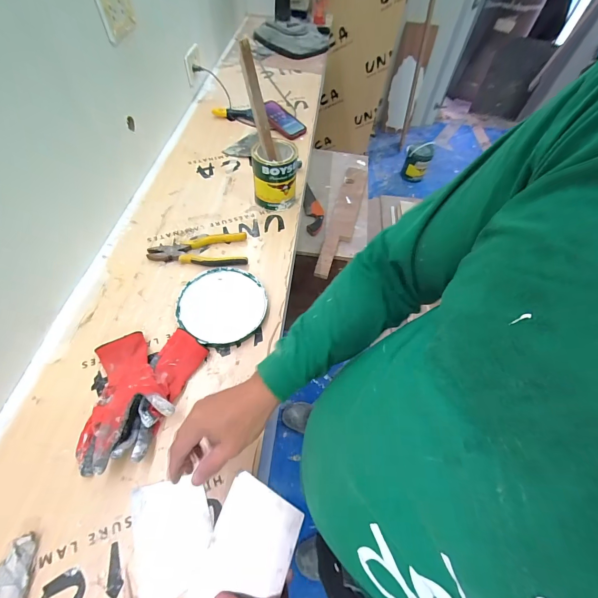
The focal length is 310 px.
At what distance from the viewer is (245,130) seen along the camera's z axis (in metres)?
0.995

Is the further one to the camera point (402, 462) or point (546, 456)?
point (402, 462)

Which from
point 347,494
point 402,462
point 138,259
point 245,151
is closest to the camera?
point 402,462

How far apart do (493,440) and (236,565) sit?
0.348 m

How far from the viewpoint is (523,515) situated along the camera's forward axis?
0.501ft

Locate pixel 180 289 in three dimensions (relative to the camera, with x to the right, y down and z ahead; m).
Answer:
(-0.240, -0.020, 0.616)

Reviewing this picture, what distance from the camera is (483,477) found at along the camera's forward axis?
0.580ft

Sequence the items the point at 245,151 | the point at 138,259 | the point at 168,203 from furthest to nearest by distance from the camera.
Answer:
1. the point at 245,151
2. the point at 168,203
3. the point at 138,259

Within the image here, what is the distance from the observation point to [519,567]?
0.483ft

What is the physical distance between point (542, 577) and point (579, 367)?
9.7cm

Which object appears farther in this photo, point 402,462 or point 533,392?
point 402,462

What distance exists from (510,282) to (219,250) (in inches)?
23.55

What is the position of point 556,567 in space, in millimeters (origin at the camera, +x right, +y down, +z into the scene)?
(114, 119, 135)

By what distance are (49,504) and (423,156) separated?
2.656 meters

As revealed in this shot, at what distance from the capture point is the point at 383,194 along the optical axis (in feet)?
7.462

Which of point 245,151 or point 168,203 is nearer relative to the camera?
point 168,203

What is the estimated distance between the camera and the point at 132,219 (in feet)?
2.369

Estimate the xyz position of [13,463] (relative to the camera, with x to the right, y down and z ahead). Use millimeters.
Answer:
(-422, 243, 451)

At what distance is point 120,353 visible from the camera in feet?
1.703

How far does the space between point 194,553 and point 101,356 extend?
0.330 metres

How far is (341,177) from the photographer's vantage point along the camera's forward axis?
1.281 metres

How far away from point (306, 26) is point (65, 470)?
1.767 meters

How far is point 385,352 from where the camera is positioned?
1.025ft
